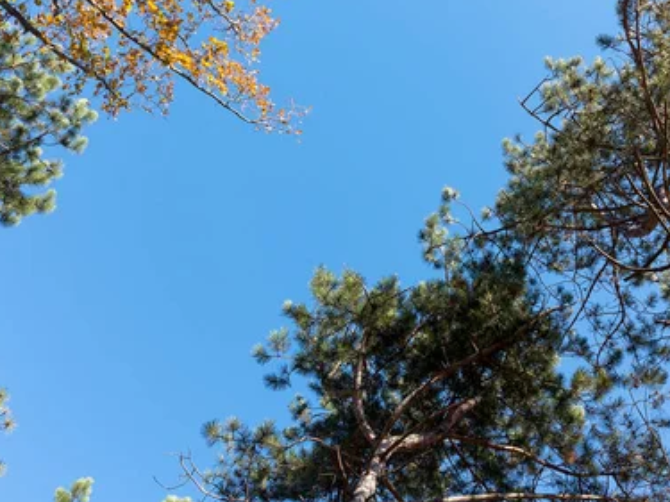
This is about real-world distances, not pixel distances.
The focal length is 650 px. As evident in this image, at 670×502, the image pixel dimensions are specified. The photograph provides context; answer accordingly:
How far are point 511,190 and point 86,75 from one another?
14.8 ft

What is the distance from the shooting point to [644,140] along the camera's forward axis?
21.0 feet

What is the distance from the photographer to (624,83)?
612 centimetres

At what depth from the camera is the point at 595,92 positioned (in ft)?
22.6

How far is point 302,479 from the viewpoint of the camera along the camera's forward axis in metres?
6.13

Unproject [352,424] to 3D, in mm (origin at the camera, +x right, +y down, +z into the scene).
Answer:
(200, 1717, 6682)

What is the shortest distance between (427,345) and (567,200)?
6.64 ft

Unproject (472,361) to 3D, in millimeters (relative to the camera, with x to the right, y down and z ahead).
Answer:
(1359, 1078, 6375)

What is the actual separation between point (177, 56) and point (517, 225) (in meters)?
3.62

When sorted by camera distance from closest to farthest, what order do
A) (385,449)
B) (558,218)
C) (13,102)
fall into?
(385,449), (558,218), (13,102)

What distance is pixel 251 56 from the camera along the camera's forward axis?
611 cm

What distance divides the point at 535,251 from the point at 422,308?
1330 mm

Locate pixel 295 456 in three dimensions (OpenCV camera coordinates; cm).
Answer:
(-35, 196, 654)

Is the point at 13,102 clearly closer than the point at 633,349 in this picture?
No

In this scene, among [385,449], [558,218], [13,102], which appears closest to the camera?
[385,449]

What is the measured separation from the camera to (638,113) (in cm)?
596

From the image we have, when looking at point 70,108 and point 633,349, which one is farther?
point 70,108

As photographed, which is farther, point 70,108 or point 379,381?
point 70,108

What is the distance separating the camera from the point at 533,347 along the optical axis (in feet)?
20.6

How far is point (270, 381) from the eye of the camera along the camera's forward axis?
268 inches

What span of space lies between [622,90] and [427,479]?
435 centimetres

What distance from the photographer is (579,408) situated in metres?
6.23

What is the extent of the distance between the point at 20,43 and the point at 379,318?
19.7 feet
